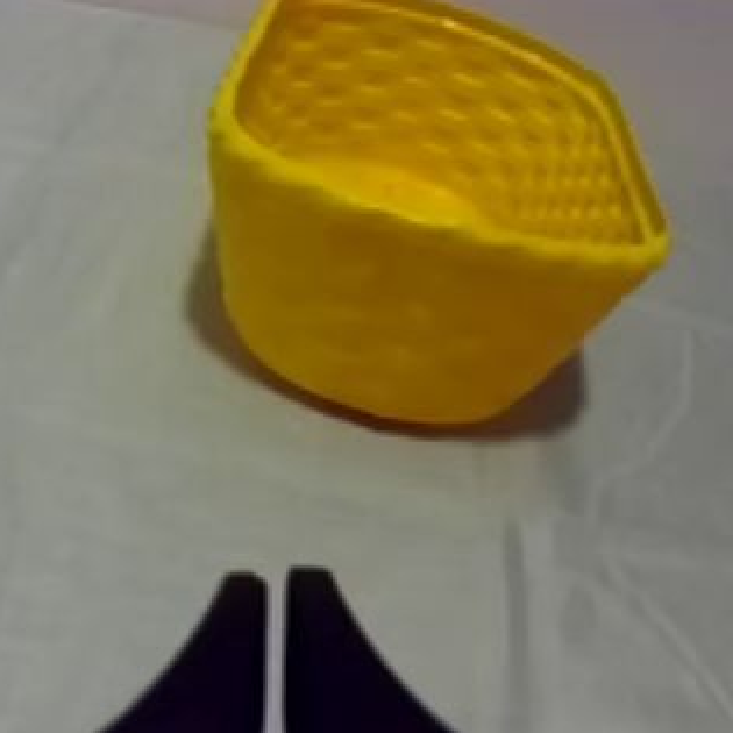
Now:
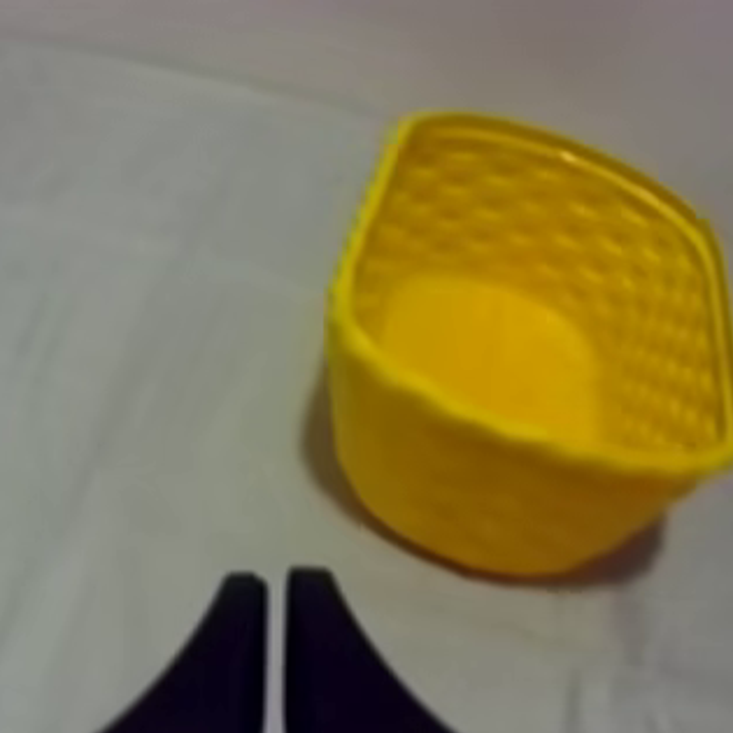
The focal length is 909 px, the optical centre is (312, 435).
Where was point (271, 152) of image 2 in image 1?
[142, 62]
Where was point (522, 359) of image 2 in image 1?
hidden
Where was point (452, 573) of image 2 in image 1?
[362, 427]
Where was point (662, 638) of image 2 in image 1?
[601, 489]
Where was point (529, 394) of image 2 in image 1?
hidden
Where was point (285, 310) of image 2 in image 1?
[162, 192]
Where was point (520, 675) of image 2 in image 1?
[451, 528]
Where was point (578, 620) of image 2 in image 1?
[507, 471]
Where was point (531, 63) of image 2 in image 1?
out of view
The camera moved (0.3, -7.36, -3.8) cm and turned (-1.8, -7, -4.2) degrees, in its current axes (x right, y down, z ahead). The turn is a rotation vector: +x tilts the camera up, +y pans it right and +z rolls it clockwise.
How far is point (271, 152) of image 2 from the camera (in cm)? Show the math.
Match in image 1: (142, 62)
Lens distortion: too large to triangulate
Depth ≈ 56.9 cm
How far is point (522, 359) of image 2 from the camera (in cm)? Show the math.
Match in image 1: hidden, so can't triangulate
Depth ≈ 49.0 cm
